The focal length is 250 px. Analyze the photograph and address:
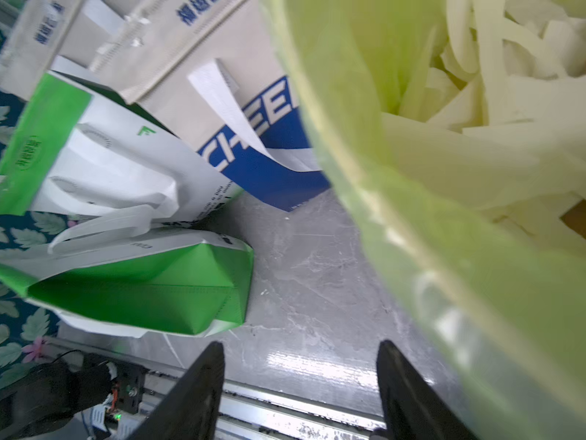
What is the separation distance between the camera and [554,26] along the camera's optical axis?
0.610 feet

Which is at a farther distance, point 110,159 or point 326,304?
point 326,304

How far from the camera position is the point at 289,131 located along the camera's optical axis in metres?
0.247

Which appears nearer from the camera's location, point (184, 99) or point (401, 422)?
point (401, 422)

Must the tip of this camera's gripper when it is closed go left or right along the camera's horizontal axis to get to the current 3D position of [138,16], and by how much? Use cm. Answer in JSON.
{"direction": "left", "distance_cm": 9.8}

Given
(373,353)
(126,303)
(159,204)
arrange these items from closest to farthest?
(126,303), (373,353), (159,204)

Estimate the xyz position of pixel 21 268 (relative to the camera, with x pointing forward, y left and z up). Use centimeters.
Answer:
(19.6, 21.5, -3.5)

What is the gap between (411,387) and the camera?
7.0 cm

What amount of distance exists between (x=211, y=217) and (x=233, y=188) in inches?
3.31

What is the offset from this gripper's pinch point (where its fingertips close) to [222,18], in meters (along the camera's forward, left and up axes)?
(0.065, 0.048, 0.174)

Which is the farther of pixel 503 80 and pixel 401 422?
pixel 503 80

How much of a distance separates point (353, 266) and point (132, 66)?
29.7 centimetres

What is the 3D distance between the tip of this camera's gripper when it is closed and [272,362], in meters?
0.303

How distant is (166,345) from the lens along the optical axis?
46.4cm

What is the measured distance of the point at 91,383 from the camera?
17.46 inches

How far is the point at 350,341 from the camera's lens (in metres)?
0.319

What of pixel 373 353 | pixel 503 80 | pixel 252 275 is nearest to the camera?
pixel 503 80

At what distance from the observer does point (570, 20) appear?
0.185 meters

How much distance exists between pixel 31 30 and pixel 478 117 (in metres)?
0.475

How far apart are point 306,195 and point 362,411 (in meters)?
0.261

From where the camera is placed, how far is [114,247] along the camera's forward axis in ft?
0.798

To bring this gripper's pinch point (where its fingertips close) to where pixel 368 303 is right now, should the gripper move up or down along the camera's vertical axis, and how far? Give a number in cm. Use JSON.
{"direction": "down", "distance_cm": 5.0}

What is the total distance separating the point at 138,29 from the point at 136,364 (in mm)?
535

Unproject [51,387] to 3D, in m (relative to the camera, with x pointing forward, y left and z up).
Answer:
(0.388, 0.374, -0.240)

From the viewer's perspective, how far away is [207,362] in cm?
8.9

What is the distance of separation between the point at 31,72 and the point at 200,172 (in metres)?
0.233

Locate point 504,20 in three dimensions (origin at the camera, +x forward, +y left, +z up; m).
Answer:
(0.173, -0.152, 0.134)
